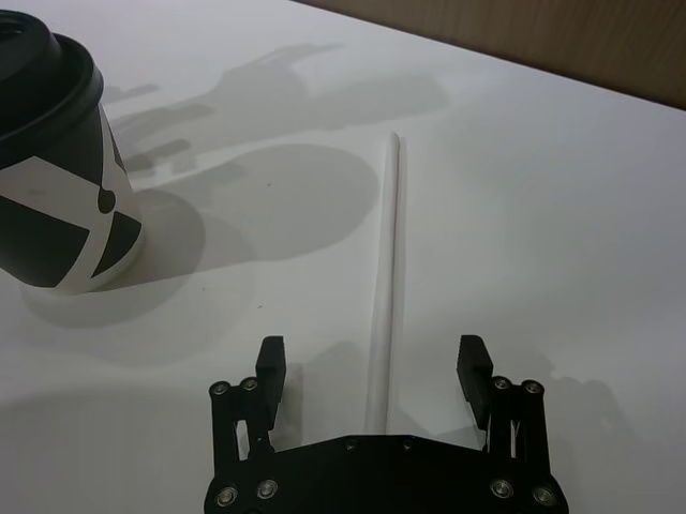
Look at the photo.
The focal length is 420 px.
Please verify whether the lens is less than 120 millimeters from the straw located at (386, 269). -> No.
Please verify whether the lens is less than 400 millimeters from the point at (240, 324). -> Yes.
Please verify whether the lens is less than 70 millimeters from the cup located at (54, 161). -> No.
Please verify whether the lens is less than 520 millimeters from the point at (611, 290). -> Yes.
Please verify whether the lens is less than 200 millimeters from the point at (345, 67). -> No.
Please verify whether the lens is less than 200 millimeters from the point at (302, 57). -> No.
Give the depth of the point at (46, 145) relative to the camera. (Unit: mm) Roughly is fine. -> ~142 millimeters.
